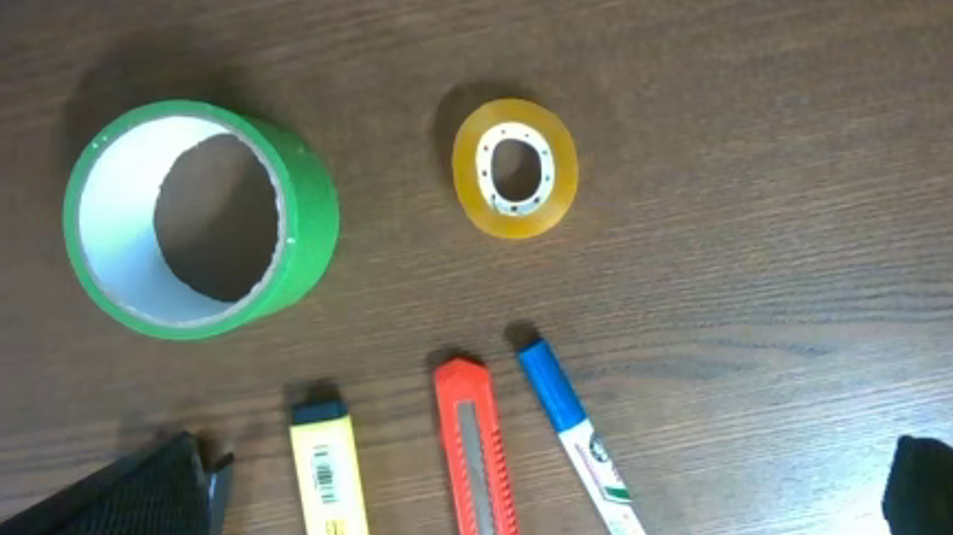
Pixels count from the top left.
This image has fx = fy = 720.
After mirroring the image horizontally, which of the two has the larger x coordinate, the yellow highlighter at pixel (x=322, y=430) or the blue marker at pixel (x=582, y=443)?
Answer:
the yellow highlighter
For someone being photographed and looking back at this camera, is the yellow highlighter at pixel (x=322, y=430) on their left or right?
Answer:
right
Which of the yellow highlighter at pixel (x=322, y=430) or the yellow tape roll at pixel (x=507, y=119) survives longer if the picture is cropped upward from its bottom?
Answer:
the yellow tape roll
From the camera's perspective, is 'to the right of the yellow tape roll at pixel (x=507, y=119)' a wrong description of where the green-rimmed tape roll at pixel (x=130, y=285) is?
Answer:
yes
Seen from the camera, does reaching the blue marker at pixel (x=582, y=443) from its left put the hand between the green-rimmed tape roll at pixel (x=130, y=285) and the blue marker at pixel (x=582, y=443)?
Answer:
yes
